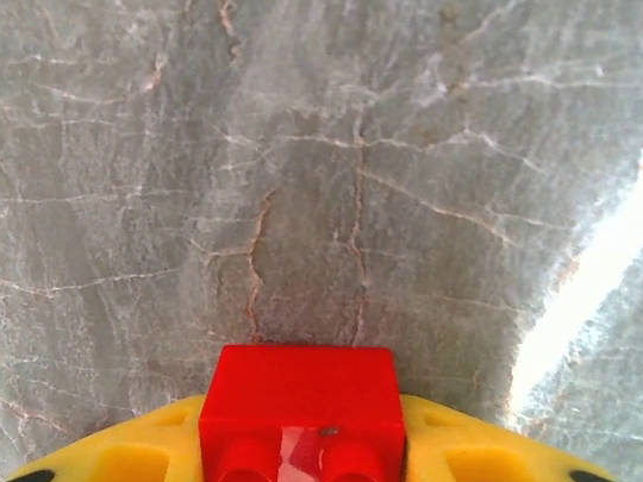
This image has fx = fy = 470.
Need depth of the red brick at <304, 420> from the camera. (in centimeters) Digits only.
7

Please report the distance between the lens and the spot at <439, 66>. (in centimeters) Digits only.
7

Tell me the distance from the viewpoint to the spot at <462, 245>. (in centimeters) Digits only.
8

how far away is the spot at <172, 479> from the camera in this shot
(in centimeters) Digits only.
6

